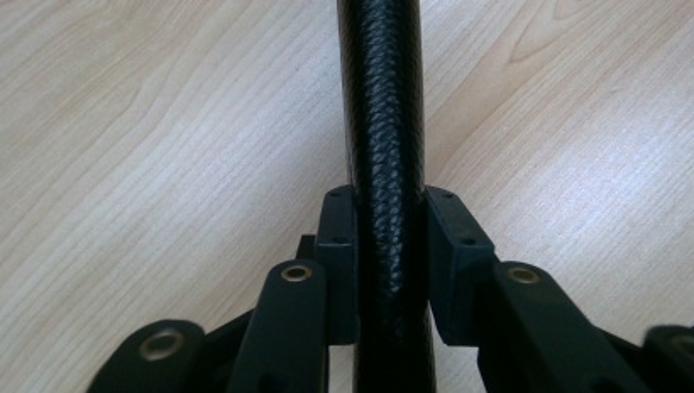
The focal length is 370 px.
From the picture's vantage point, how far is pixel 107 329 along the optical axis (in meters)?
0.18

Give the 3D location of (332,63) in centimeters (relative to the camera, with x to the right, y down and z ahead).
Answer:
(-0.7, -6.7, 18.4)

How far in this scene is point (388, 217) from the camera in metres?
0.09

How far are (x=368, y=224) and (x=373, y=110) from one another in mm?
28

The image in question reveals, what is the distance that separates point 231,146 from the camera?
183 millimetres

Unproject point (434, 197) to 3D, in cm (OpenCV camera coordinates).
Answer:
(2.4, 0.0, 9.9)

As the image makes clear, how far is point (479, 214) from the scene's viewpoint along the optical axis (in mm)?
173

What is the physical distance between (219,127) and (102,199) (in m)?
0.07

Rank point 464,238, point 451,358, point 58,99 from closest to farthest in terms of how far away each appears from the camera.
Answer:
1. point 464,238
2. point 451,358
3. point 58,99

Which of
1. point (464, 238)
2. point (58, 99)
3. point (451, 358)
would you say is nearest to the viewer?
point (464, 238)

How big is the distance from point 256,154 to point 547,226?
144 mm

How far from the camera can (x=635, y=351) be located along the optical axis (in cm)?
6.0

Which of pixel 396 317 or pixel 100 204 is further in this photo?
pixel 100 204

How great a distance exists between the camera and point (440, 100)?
179 millimetres

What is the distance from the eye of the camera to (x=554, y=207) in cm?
17.2

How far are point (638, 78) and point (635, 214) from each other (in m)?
0.07

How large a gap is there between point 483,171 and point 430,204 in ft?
0.30

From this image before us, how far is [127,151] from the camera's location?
18.6 centimetres

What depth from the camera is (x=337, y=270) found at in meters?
0.08

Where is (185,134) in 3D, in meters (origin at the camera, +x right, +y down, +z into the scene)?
(-0.081, -0.031, 0.185)

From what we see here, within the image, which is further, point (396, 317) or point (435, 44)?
point (435, 44)

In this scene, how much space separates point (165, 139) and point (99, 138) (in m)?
0.04

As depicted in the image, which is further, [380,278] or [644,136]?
[644,136]
